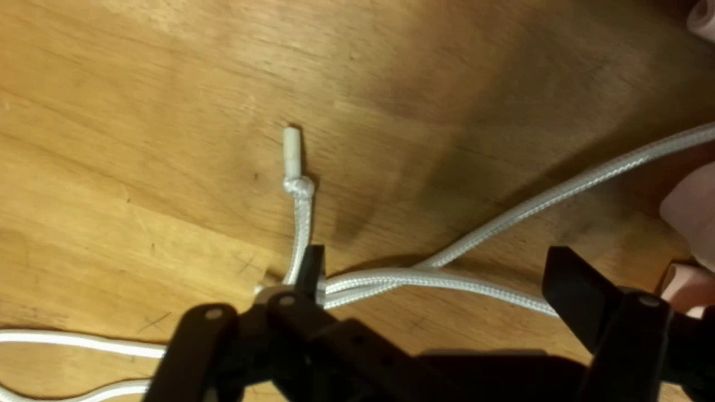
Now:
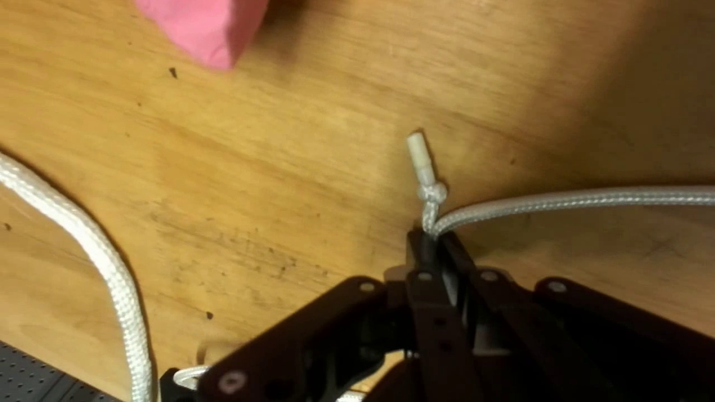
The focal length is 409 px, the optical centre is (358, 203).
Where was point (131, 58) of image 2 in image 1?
out of view
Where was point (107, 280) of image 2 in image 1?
out of view
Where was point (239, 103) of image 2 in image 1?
out of view
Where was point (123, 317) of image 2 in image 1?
out of view
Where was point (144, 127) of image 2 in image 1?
out of view
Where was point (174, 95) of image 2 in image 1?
out of view
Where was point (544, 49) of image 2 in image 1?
[125, 116]
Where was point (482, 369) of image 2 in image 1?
on the gripper
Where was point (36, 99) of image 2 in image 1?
out of view
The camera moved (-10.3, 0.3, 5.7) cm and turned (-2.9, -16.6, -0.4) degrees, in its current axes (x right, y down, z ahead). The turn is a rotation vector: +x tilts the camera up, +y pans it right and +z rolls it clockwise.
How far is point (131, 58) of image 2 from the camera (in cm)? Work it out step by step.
Same point in image 1: out of view, so can't triangulate
Depth ≈ 18.1 cm
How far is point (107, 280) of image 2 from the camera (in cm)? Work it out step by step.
Same point in image 1: out of view, so can't triangulate
Depth ≈ 24.4 cm
